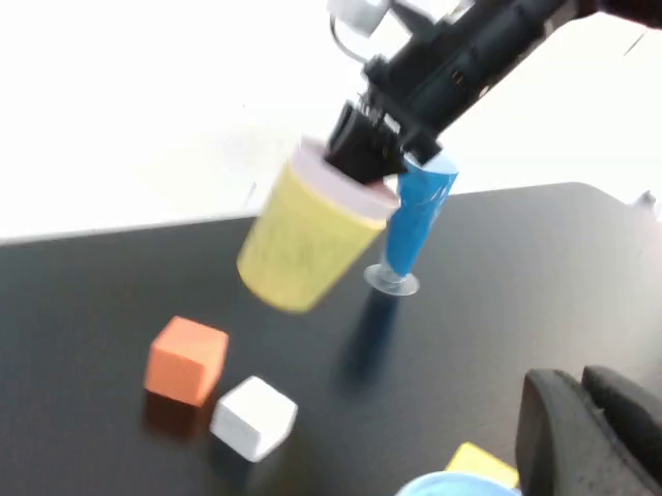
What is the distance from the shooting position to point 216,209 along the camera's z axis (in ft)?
2.125

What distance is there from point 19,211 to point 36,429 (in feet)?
0.761

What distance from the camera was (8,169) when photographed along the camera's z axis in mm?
502

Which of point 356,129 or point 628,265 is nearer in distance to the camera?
point 356,129

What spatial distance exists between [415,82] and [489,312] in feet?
0.940

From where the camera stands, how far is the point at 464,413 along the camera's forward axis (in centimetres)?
46.7

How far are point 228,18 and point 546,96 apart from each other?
531mm

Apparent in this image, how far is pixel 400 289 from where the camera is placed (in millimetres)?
610

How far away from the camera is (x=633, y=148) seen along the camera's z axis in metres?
1.151

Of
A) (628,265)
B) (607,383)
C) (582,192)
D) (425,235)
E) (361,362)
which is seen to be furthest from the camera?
(582,192)

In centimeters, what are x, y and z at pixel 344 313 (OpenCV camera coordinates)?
(1.0, 5.2, 55.0)

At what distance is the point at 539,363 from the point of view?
1.823 feet

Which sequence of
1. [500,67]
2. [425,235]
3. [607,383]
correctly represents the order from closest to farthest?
1. [607,383]
2. [500,67]
3. [425,235]

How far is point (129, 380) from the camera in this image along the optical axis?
1.349 ft

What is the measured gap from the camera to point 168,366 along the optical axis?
395 mm

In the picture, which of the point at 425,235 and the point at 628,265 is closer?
the point at 425,235

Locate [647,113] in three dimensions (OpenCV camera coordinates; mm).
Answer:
(546, -246, 1105)

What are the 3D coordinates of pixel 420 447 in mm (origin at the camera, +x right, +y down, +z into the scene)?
(58, 130, 423)

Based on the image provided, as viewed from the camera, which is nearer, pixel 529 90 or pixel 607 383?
pixel 607 383

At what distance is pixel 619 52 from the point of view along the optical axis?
3.119 feet

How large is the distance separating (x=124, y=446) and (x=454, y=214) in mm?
574

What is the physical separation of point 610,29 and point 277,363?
741mm

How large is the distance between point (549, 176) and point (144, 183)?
695 mm
